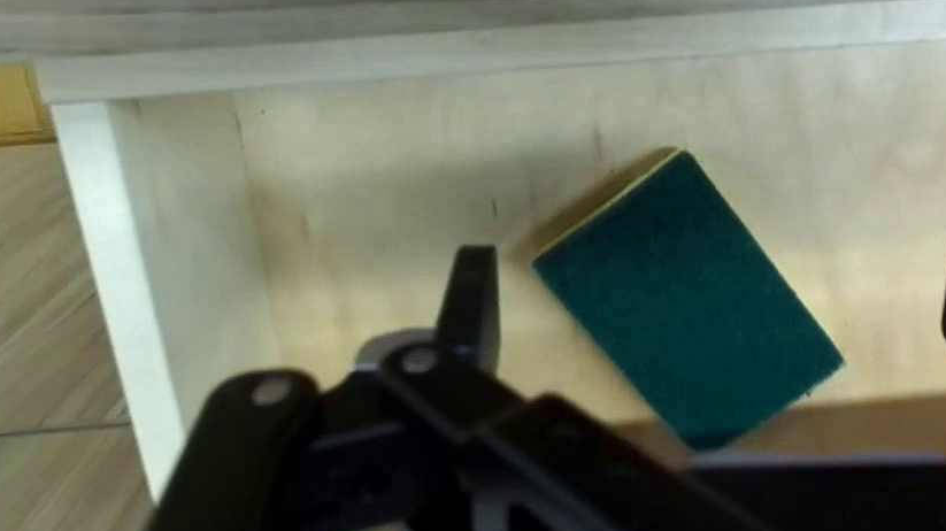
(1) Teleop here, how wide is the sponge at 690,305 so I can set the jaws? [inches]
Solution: Close to 2.7 in.
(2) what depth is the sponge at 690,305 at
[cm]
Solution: Maybe 30.3 cm.
